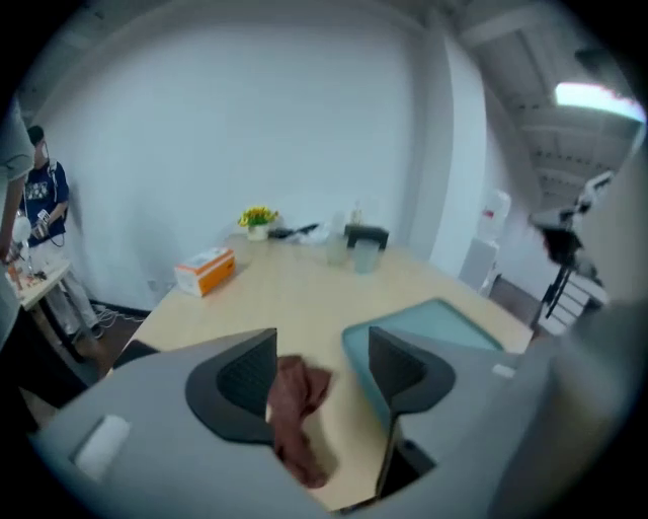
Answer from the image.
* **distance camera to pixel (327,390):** 17.9 cm.
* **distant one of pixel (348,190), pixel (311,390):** Pixel (348,190).
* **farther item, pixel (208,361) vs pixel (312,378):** Pixel (312,378).
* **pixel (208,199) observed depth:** 74.2 cm.
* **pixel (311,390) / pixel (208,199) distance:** 102.1 cm.
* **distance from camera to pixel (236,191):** 77.0 cm.
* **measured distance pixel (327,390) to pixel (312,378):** 2.9 cm.
